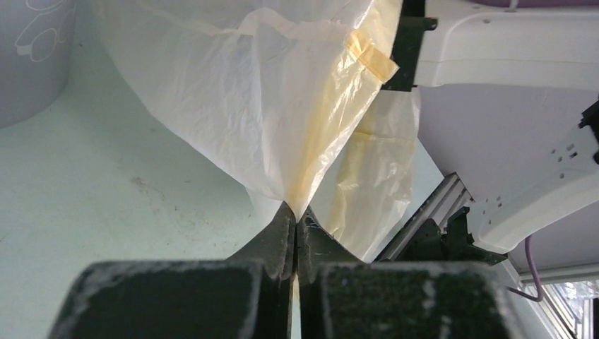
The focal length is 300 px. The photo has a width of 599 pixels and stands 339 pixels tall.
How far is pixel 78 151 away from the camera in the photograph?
320 mm

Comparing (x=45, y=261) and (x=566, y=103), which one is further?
(x=566, y=103)

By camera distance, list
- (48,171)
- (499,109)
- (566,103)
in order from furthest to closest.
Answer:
(499,109) > (566,103) > (48,171)

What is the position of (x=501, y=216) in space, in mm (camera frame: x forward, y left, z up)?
(385, -256, -59)

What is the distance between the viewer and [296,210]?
4.84 inches

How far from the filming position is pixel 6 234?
263mm

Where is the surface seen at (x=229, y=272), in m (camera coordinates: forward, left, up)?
(0.033, 0.008, -0.011)

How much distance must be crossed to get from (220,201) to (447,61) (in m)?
0.293

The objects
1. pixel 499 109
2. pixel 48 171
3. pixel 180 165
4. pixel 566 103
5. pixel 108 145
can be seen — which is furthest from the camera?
pixel 499 109

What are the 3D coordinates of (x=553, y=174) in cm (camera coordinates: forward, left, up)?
(32.3, -27.1, -0.4)

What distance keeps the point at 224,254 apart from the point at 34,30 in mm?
270

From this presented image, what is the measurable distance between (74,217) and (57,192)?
0.030m

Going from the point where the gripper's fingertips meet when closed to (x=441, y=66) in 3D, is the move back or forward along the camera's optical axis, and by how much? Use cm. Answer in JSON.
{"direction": "forward", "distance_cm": 8.8}

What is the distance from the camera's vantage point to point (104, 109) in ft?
1.159

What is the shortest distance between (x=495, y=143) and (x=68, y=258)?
0.779 metres

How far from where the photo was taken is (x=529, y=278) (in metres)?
0.716

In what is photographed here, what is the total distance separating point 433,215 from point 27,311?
636 millimetres

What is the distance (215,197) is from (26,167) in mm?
186

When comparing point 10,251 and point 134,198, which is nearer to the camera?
point 10,251

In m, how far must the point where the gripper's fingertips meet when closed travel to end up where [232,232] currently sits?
0.253

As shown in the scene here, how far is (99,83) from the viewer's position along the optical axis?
0.361 meters

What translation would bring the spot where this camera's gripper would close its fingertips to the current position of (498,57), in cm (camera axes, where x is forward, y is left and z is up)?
(7.8, -15.1, 10.3)

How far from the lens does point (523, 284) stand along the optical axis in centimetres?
71.9

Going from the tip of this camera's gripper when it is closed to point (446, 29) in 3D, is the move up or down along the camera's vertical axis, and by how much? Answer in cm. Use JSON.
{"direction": "up", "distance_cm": 12.0}

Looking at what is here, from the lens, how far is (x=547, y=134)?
616 millimetres

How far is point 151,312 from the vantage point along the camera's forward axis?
0.031 m
